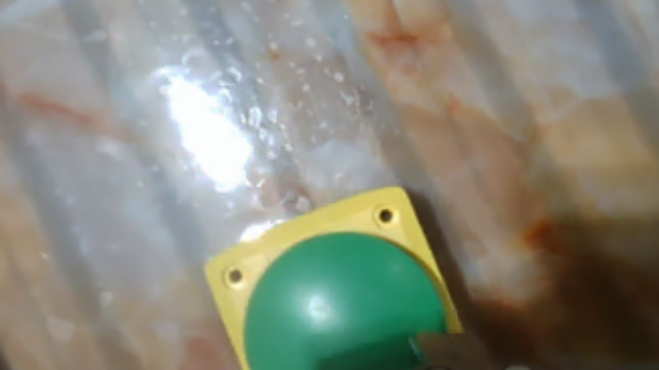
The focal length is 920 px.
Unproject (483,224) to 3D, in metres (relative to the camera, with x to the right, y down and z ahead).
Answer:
(0.059, 0.015, 0.358)

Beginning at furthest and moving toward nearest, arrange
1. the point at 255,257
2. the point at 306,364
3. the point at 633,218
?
the point at 633,218 → the point at 255,257 → the point at 306,364

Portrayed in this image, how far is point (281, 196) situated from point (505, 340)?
10.2 centimetres

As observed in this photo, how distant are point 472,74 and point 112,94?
142mm

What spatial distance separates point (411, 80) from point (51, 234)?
15.5cm

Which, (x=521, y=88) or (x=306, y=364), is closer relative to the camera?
(x=306, y=364)

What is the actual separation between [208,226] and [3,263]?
8.4cm

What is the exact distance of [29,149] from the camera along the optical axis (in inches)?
14.30

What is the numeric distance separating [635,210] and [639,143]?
1.01 inches

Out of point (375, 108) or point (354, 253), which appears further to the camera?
point (375, 108)

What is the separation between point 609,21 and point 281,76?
12.8 centimetres

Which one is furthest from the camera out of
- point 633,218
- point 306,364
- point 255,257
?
point 633,218

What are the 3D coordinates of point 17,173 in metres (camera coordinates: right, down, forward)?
(-0.125, -0.004, 0.363)

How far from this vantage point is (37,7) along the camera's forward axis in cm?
36.3

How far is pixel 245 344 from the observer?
10.81 inches

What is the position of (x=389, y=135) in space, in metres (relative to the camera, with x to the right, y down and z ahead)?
(0.023, -0.019, 0.359)

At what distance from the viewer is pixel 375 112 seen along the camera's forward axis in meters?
0.359

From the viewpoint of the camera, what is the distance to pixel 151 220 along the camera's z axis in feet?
1.188

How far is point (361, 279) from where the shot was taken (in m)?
0.273

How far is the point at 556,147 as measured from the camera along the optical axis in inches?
14.06

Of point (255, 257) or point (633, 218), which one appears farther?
point (633, 218)

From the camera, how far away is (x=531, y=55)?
1.171 ft

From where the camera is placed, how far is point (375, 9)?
359mm
